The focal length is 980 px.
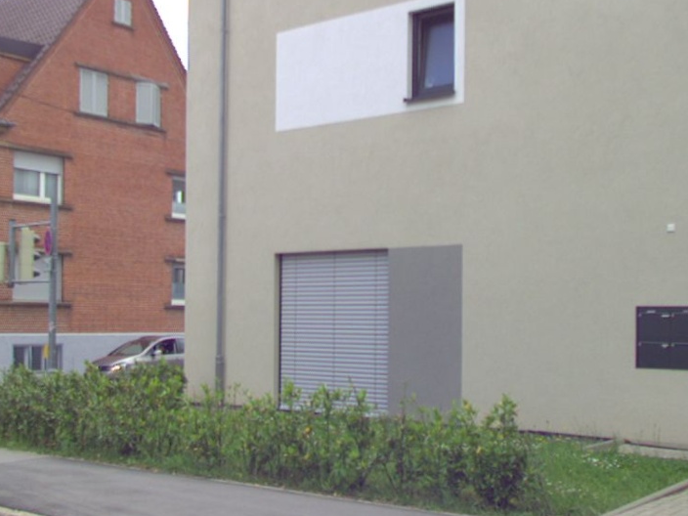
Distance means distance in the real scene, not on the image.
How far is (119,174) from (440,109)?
63.1ft

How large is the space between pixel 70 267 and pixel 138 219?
3.14 m

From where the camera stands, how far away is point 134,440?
9992 mm

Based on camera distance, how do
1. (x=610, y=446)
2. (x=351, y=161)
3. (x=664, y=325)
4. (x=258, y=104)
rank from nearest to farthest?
(x=610, y=446), (x=664, y=325), (x=351, y=161), (x=258, y=104)

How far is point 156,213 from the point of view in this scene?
3174 cm

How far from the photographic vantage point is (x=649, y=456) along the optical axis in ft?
31.3

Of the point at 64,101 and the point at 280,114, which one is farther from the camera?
the point at 64,101

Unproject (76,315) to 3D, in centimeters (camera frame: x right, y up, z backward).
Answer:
(-814, -168, -2894)

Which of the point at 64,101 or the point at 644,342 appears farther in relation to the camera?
the point at 64,101

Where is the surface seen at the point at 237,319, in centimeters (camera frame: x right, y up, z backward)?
(-171, -95, -1534)

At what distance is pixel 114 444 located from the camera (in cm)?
1032

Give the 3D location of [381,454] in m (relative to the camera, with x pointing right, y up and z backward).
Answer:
(0.36, -1.93, -9.81)

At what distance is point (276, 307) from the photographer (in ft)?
48.9

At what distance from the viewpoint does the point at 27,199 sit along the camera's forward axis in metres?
27.9

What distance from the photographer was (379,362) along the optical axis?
13.9 metres

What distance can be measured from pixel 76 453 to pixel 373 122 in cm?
630

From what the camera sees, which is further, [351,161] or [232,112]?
[232,112]

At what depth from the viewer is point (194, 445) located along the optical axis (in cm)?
1057

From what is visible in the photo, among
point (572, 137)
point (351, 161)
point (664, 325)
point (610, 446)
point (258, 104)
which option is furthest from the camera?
point (258, 104)

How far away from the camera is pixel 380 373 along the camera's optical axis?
13.8m

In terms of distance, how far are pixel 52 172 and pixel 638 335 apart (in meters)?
21.3

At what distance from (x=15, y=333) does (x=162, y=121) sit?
29.2 ft

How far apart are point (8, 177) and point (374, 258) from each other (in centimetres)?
1669
